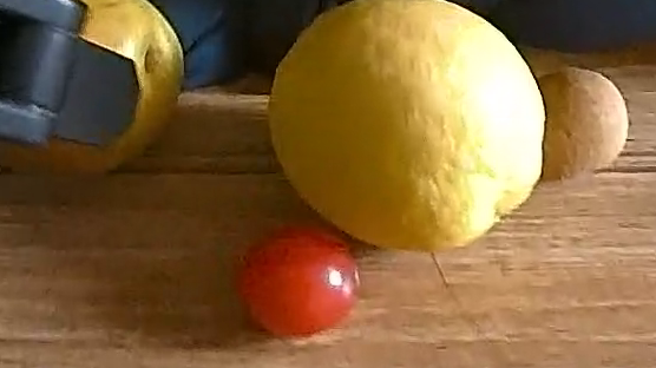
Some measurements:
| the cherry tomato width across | 26 mm. |
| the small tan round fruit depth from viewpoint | 198 mm. |
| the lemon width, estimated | 57 mm. |
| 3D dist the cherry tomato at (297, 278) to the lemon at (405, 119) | 40 mm. |
